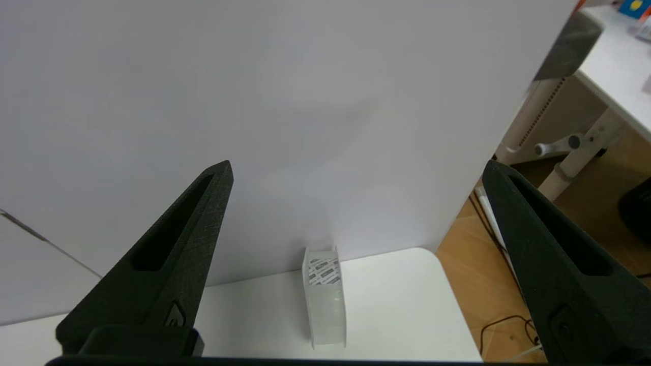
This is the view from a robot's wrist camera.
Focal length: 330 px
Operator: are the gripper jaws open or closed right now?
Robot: The gripper is open.
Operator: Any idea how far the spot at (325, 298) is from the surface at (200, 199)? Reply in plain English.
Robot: Taking depth into account, the spot at (325, 298) and the surface at (200, 199) are 0.271 m apart.
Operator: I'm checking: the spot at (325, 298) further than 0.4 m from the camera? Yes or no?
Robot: No.
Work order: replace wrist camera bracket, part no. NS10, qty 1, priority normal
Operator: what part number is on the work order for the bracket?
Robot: The part number is NS10.
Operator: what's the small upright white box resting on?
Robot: It's resting on a white tabletop.
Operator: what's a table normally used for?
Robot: Holding things or working at
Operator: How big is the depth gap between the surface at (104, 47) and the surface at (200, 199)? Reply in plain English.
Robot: The surface at (104, 47) sits deeper in the scene than the surface at (200, 199), by 0.063 m.
